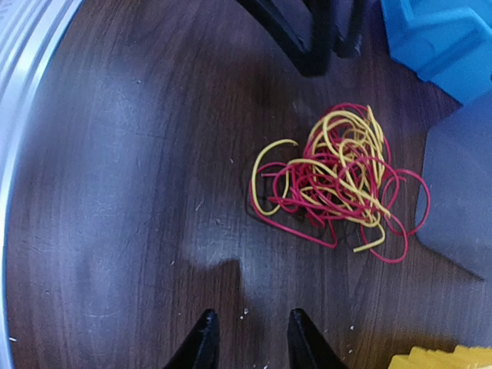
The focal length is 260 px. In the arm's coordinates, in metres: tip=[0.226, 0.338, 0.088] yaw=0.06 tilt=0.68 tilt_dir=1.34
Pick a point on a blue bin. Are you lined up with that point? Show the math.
Blue bin: pixel (440, 38)
Where the gripper would land if lowered straight down: (227, 290)
Gap right in the picture ≈ 0.196 m
Gap up in the picture ≈ 0.212 m
Picture right, in the arm's axes = (cos(yaw), sin(yaw)) = (cos(0.06), sin(0.06)) = (0.998, 0.060)
Picture up, in the arm's axes = (-sin(yaw), cos(yaw)) = (-0.060, 0.998)
Move = gap right · picture right + gap up · picture up = 0.196 · (0.998, 0.060) + 0.212 · (-0.060, 0.998) = (0.183, 0.223) m
Target = tip + move = (0.226, 0.338) + (0.183, 0.223) = (0.409, 0.561) m
Length of the move = √(0.183² + 0.223²) = 0.288 m
Lined up (within 0.02 m)? 0.288 ≥ 0.02, so no
